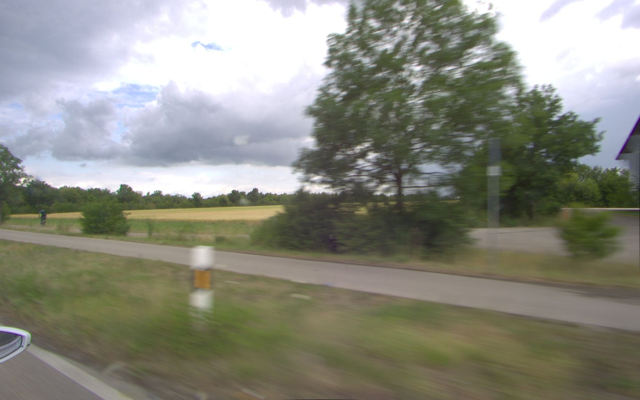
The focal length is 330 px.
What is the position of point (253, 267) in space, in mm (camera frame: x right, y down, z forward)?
(-1668, 1470, 8181)

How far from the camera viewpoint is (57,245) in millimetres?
12332

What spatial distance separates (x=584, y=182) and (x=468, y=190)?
61173mm

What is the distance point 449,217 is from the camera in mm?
10086

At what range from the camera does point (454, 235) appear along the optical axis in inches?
350

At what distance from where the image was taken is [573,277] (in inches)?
254

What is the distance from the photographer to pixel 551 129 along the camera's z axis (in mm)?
22178

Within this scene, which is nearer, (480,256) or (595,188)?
(480,256)

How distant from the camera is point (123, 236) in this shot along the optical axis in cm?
1538

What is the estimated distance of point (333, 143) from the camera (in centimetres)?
871

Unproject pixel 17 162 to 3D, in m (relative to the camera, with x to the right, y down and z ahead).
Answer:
(-25.77, -3.53, 27.84)

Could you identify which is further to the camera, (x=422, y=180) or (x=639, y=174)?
(x=422, y=180)

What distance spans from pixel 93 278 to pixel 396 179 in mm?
9025

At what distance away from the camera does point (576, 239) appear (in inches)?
294

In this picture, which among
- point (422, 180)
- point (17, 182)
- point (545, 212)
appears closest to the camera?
point (422, 180)

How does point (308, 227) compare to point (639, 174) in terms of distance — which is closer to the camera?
point (639, 174)

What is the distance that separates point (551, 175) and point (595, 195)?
46001 mm

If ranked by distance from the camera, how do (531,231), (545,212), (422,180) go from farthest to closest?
(545,212)
(531,231)
(422,180)

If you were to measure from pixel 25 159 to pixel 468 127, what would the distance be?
37.0 metres

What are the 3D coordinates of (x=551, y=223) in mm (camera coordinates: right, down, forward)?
(14933, 1050, 21144)

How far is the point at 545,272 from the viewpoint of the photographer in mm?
7595

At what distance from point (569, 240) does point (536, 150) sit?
618 inches

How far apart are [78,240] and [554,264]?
18.0m
